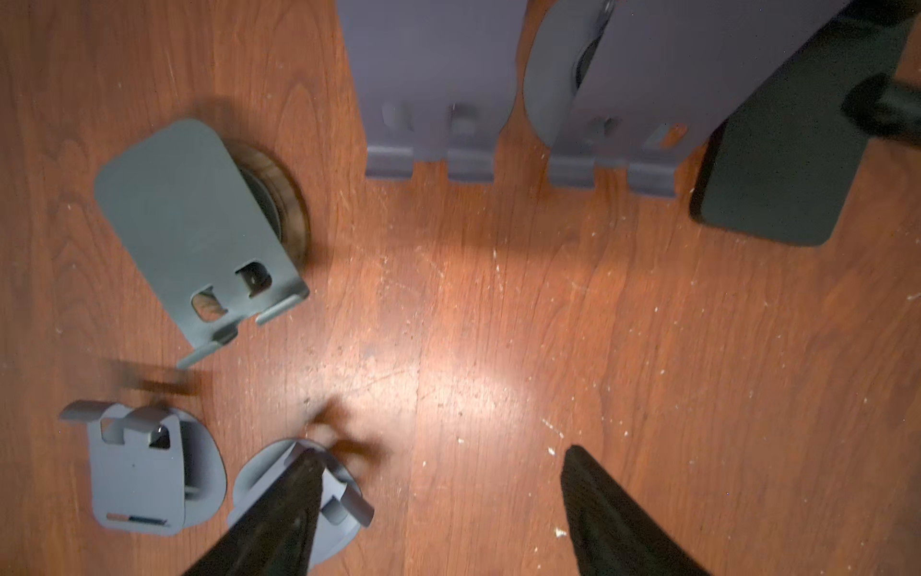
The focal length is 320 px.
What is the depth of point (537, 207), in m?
0.182
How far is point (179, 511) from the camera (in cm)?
19.8
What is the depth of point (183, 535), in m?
0.221
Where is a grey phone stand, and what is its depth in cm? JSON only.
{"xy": [158, 478], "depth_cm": 19.4}
